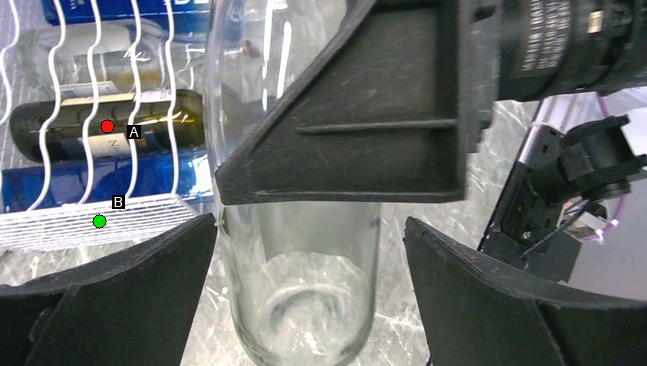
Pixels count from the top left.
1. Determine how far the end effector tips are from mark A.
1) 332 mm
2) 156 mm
1)
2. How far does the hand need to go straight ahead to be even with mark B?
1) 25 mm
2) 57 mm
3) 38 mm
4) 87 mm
4)
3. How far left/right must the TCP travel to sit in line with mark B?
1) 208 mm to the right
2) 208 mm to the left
2)
